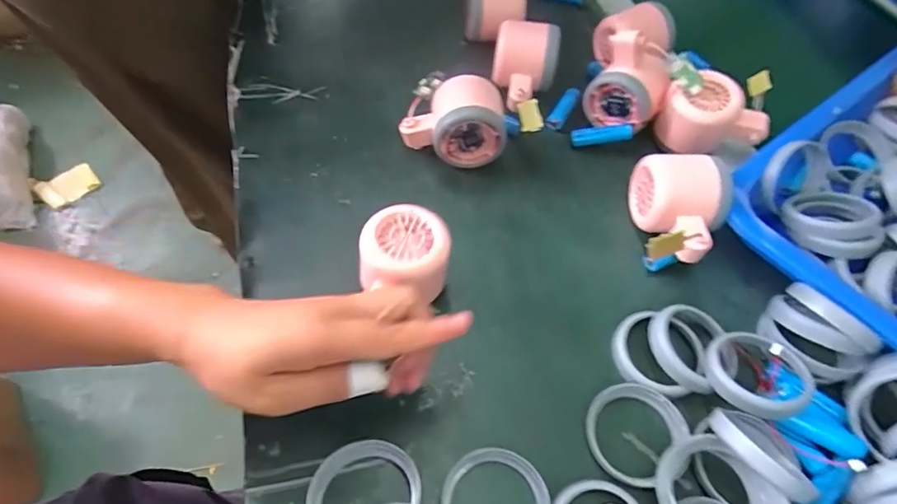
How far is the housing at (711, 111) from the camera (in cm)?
41.7
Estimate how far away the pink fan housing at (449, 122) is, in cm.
41.5
